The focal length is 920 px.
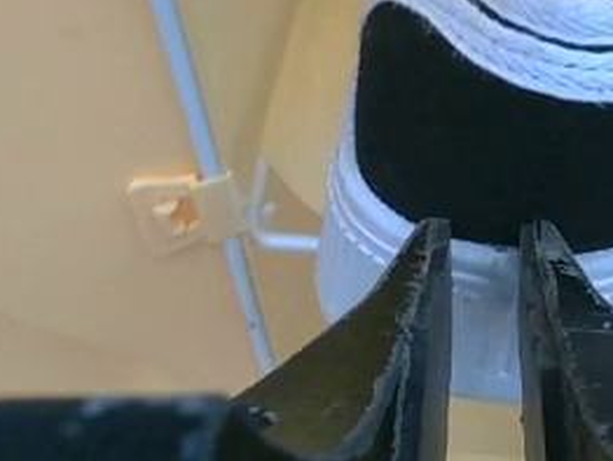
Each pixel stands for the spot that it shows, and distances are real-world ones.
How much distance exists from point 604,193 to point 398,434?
0.273ft

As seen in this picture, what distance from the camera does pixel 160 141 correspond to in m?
0.187

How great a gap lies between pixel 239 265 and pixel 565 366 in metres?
0.142

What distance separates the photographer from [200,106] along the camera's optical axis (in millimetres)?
182

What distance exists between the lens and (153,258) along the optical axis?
0.216 m

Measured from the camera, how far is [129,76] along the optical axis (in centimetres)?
17.3

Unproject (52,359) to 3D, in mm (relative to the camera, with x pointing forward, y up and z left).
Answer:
(246, -31, 61)

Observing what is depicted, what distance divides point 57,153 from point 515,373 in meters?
0.097

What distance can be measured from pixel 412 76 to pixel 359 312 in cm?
5.5

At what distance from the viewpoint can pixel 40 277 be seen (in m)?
0.217

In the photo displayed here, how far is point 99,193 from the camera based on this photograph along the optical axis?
19.7 cm

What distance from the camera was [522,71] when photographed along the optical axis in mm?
135

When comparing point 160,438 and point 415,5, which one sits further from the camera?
point 415,5

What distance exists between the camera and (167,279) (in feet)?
0.734

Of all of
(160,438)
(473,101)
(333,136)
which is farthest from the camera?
(333,136)

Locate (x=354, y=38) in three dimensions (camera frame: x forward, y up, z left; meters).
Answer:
(0.255, 0.054, -0.013)

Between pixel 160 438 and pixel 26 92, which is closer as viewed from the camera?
pixel 160 438

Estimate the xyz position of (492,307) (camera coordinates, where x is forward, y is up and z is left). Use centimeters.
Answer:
(14.9, -1.3, -3.0)

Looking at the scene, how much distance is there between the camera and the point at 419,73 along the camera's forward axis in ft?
0.479

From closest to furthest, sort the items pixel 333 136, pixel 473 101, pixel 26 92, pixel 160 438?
pixel 160 438 < pixel 473 101 < pixel 26 92 < pixel 333 136

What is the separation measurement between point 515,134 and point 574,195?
14 millimetres

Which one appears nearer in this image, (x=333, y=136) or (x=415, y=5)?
(x=415, y=5)
